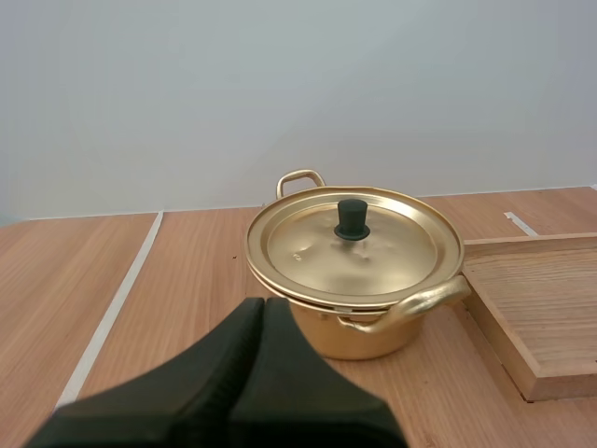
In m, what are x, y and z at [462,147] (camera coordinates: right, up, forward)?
(0.207, 0.099, 0.476)

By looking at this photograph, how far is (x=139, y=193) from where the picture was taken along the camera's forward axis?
471 millimetres

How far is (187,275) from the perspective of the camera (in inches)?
14.44

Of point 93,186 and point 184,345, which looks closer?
point 184,345

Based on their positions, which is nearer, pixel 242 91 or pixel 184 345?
pixel 184 345

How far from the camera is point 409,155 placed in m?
0.47

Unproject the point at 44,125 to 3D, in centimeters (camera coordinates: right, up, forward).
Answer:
(-30.3, 11.3, 41.6)

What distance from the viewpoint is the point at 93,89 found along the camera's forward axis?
400 millimetres

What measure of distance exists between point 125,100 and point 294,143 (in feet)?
0.66

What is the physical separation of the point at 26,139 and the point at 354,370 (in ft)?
1.47

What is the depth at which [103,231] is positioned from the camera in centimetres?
44.6

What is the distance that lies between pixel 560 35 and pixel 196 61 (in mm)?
415

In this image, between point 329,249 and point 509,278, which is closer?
point 329,249

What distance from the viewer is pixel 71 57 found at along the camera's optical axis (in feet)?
1.25

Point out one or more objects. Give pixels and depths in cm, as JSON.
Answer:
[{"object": "black knob", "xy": [352, 219], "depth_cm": 27.1}]

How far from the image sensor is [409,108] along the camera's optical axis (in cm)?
44.3

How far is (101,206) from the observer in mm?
475

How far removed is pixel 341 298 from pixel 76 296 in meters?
0.27
